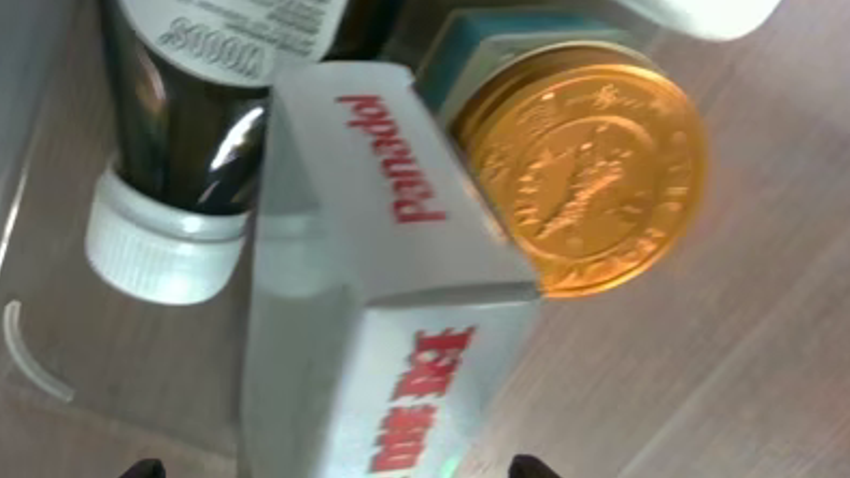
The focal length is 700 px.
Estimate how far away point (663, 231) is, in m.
0.11
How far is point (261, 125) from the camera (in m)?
0.12
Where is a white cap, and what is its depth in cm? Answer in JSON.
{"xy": [162, 248], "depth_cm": 12.8}
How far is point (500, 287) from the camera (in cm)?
8.2
